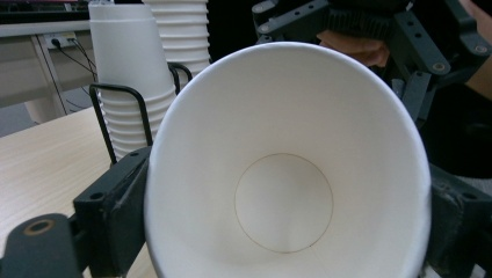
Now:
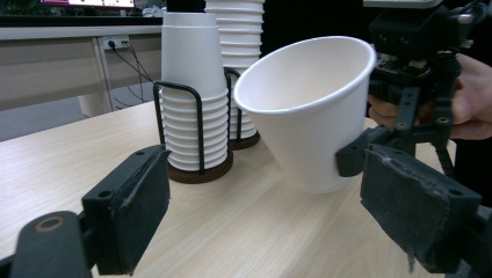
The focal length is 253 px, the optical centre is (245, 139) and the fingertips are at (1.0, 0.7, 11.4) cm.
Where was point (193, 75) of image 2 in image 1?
[131, 75]
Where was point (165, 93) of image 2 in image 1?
[104, 96]
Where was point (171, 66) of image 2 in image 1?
[105, 66]
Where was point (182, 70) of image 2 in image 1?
[119, 69]
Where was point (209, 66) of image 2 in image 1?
[150, 63]
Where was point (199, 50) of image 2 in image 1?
[135, 46]
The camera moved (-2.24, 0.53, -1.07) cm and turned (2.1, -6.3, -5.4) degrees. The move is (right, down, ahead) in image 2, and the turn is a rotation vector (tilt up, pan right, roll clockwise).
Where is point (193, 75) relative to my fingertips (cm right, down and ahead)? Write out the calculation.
Match in image 1: (131, 75)
Lens distortion: small
With the camera's turn undone = (131, 75) rotated by (-2.1, 6.3, 5.4) degrees = (169, 79)
Disparity in x = 169 − 193 = -24 px
Pixels from centre = 169 − 245 = -76 px
Depth = (focal length × move right − pixels from centre × move ahead) ÷ disparity = (253 × (-2.24) − (-76) × (-1.07)) ÷ (-24) = (-566.72 − 81.32) ÷ (-24) = -648.04 ÷ (-24) = 27.0 cm
Right of the camera ≈ -5.7 cm
Down from the camera ≈ -6.8 cm
Offset = (right, down, depth) − fingertips = (-5.7, -6.8, 27.0) − (1.0, 0.7, 11.4) = (-6.7, -7.5, 15.6) cm
Would closing now pinch that exact spot? no
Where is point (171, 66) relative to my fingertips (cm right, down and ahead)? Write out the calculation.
Match in image 1: (105, 66)
Lens distortion: small
With the camera's turn undone = (105, 66) rotated by (-2.1, 6.3, 5.4) degrees = (147, 69)
Disparity in x = 147 − 171 = -24 px
Pixels from centre = 147 − 245 = -98 px
Depth = (focal length × move right − pixels from centre × move ahead) ÷ disparity = (253 × (-2.24) − (-98) × (-1.07)) ÷ (-24) = (-566.72 − 104.86) ÷ (-24) = -671.58 ÷ (-24) = 28.0 cm
Right of the camera = (x − centre x) × depth ÷ focal length = (171 − 245) × 28.0 ÷ 253 = -8.2 cm
Down from the camera = (y − centre y) × depth ÷ focal length = (66 − 139) × 28.0 ÷ 253 = -8.1 cm
Offset = (right, down, depth) − fingertips = (-8.2, -8.1, 28.0) − (1.0, 0.7, 11.4) = (-9.2, -8.8, 16.6) cm
Would closing now pinch that exact spot? no
